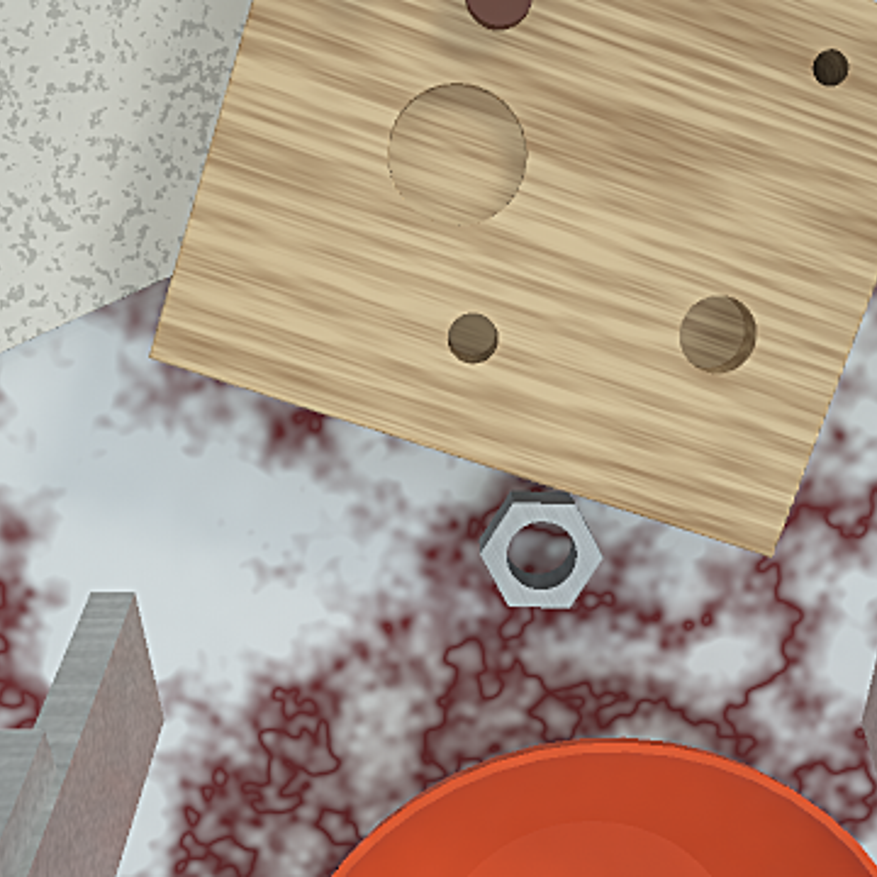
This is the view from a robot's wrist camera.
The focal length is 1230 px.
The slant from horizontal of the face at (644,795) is 35 deg.
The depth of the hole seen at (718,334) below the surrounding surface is 0.011 m.
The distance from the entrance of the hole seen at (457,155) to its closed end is 0.004 m.
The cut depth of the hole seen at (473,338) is 0.018 m.
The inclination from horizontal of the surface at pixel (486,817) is 36 deg.
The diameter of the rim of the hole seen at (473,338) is 0.011 m.
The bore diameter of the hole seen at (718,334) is 0.017 m.
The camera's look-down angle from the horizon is 80 deg.
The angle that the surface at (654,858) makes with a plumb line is 90 deg.
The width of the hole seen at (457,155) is 0.029 m.
